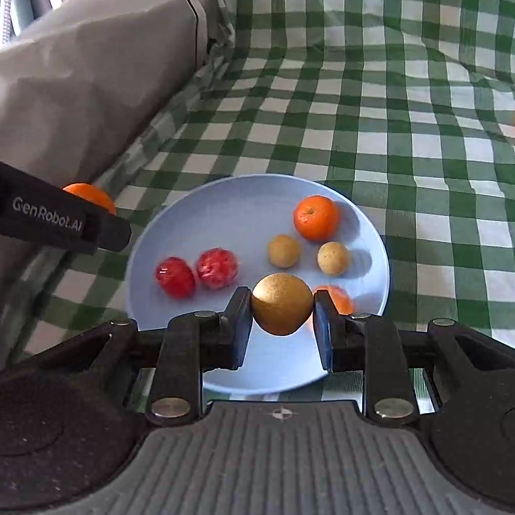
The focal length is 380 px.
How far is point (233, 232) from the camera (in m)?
0.316
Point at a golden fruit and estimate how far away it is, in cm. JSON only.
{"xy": [282, 303], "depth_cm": 12.7}
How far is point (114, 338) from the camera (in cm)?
8.1
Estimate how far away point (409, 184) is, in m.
0.355
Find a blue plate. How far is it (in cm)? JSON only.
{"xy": [367, 250], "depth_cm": 28.6}
